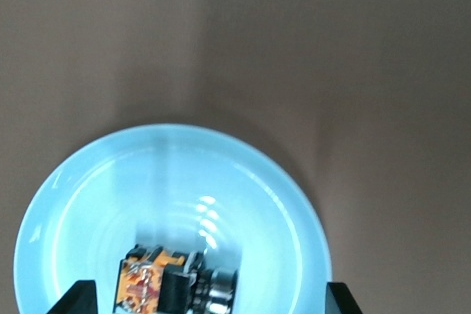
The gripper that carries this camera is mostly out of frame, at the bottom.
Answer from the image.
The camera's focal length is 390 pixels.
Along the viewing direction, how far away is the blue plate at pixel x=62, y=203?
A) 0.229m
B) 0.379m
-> A)
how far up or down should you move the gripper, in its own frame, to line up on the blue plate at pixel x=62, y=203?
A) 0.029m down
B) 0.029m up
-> B)
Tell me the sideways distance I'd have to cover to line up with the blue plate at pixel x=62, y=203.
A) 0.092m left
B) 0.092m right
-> A)
